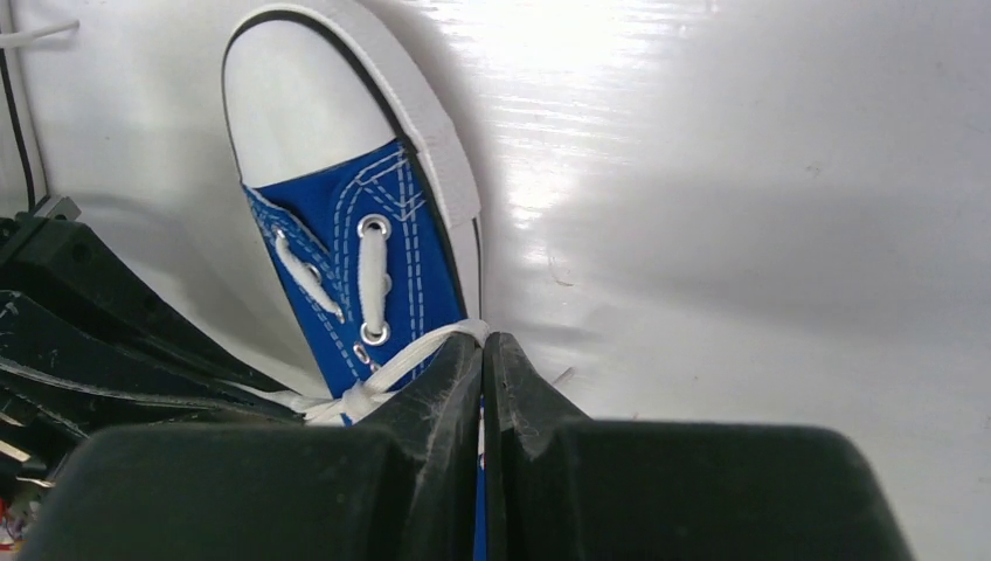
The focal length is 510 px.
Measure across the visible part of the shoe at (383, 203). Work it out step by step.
True span ≈ 8.1 cm
Edges: (258, 222), (475, 190)
Span in the image = sqrt((475 - 258)^2 + (222 - 190)^2) = 219 px
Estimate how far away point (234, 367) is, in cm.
22.4
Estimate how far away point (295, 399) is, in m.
0.232
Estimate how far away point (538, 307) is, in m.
0.197
